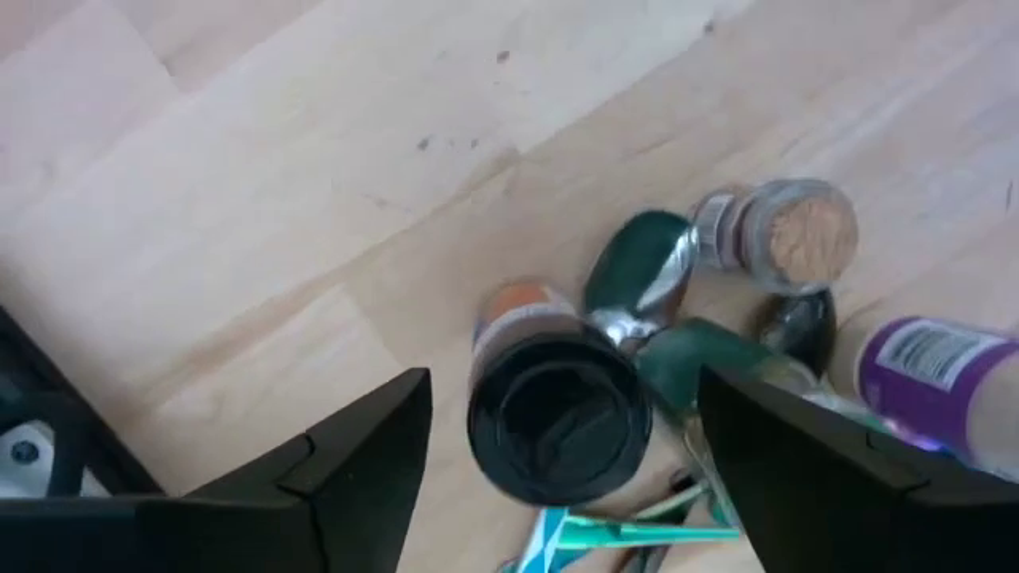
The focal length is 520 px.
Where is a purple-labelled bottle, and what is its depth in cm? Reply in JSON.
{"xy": [938, 362], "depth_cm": 18.2}
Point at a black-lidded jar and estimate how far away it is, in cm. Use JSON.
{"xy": [558, 417], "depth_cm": 12.1}
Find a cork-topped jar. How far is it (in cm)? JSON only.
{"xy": [792, 237], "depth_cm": 16.9}
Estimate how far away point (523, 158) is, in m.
0.22
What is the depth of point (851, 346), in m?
0.22
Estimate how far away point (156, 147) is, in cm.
20.6
